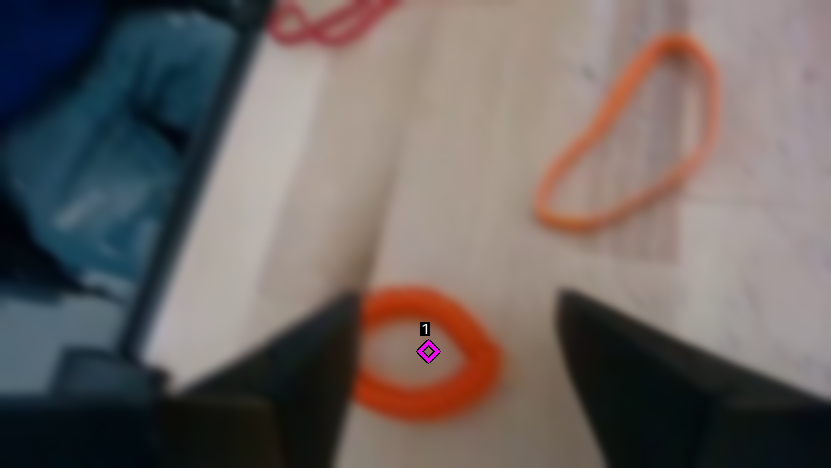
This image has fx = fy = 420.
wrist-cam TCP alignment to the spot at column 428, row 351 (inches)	0 to the left / 1 down
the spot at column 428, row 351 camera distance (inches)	5
